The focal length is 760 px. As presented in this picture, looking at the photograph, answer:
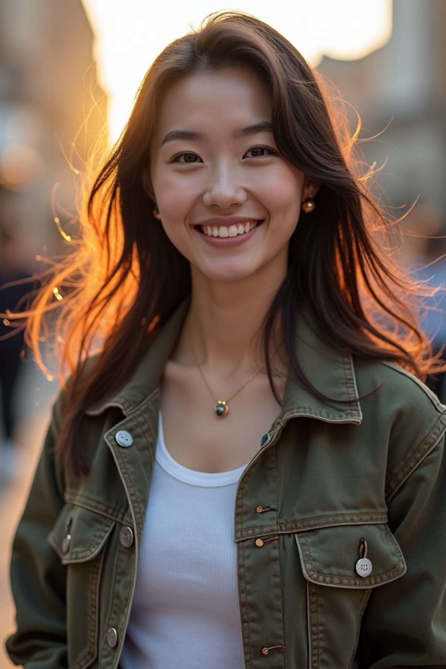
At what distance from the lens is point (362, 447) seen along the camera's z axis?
2043mm

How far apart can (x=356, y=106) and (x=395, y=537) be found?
5030 centimetres

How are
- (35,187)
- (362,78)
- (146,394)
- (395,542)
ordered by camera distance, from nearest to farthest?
1. (395,542)
2. (146,394)
3. (35,187)
4. (362,78)

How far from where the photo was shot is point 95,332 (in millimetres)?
2713

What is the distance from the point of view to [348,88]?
5556 centimetres

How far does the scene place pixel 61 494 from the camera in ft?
8.22

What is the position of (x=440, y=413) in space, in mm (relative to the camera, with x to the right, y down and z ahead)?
(589, 214, 2059)

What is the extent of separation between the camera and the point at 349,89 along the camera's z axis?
5541 centimetres

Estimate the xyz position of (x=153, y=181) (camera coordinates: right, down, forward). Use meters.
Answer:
(-0.21, -0.47, 2.32)

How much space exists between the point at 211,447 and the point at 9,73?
25305mm

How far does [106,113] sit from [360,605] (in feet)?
6.08

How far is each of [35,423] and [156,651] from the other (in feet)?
24.9

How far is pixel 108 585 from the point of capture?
2195 millimetres

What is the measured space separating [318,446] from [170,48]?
123cm

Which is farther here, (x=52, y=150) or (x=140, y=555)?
(x=52, y=150)

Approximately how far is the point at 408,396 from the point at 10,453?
605 cm

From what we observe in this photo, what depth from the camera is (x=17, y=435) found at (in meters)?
7.76

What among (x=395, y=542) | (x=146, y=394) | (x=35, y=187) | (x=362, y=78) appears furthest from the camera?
(x=362, y=78)

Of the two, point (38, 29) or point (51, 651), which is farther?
point (38, 29)

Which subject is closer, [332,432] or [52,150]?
[332,432]

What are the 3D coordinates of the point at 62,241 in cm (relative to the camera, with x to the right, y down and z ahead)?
(-337, -196, 1600)

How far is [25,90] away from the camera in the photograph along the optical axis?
1064 inches

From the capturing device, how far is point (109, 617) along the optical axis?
2.16m
